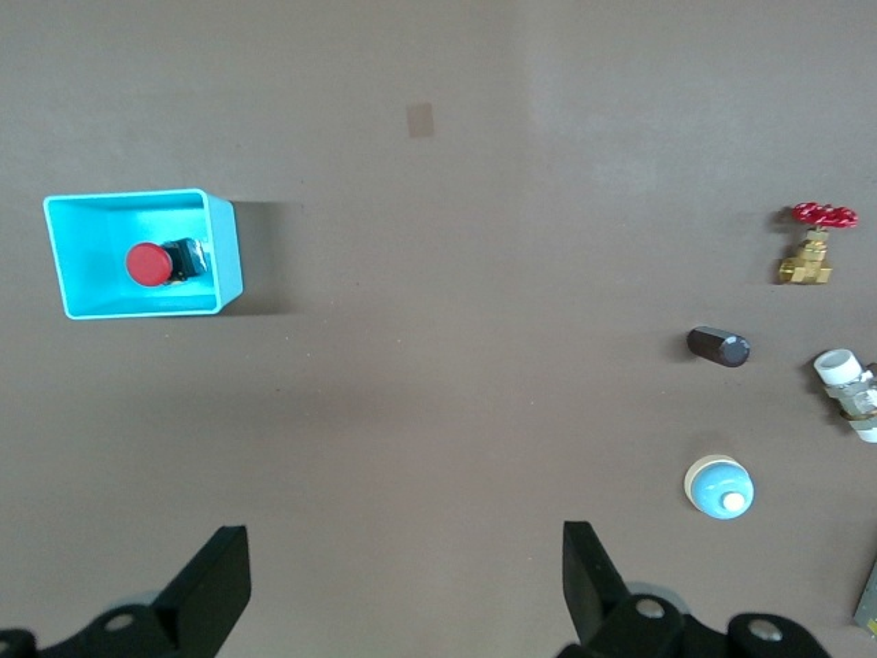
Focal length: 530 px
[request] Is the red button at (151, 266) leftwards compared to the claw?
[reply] yes
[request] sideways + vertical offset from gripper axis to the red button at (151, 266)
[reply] 9.5 inches to the left, 3.7 inches up
